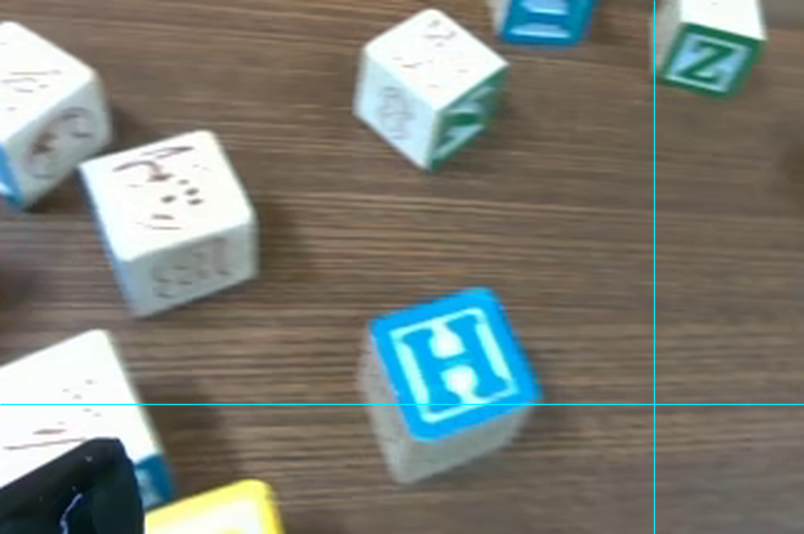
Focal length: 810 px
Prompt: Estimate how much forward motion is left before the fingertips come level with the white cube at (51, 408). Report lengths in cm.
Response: 4.9

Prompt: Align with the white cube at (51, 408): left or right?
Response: left

